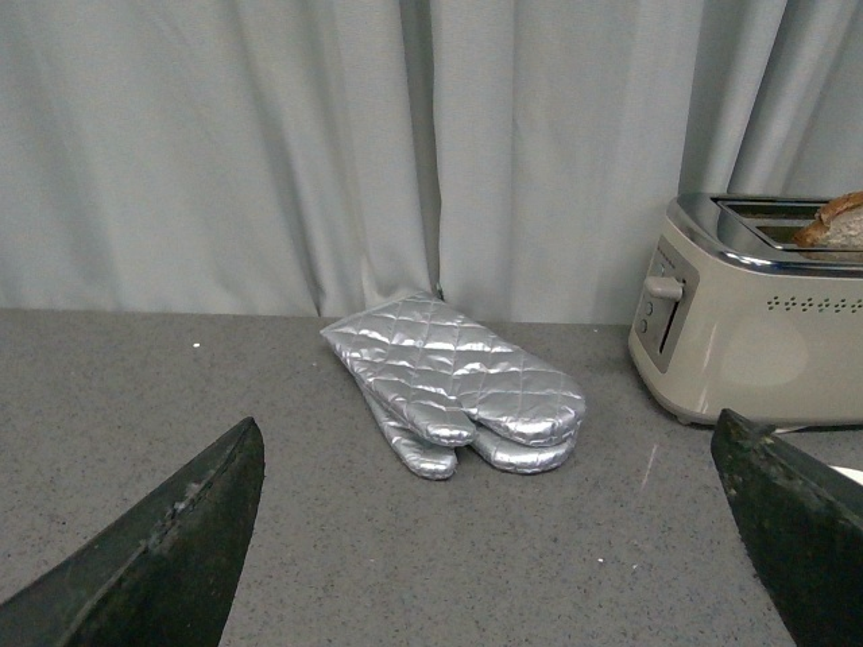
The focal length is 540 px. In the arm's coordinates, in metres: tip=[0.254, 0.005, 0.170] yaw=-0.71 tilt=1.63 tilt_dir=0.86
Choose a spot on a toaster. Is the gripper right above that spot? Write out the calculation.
Toaster: at (747, 324)
Spot straight below the gripper: below the picture
Error right in the picture ≈ 0.258 m
Error up in the picture ≈ 0.315 m
Picture right, in the arm's axes = (cos(yaw), sin(yaw)) = (cos(-0.71), sin(-0.71)) = (0.758, -0.652)
Picture up, in the arm's axes = (-sin(yaw), cos(yaw)) = (0.652, 0.758)
Move = error right · picture right + error up · picture up = 0.258 · (0.758, -0.652) + 0.315 · (0.652, 0.758) = (0.401, 0.071) m
New position = tip + move = (0.254, 0.005) + (0.401, 0.071) = (0.655, 0.076) m
Distance to move = √(0.401² + 0.071²) = 0.407 m
Lined up (within 0.02 m)? 0.407 ≥ 0.02, so no
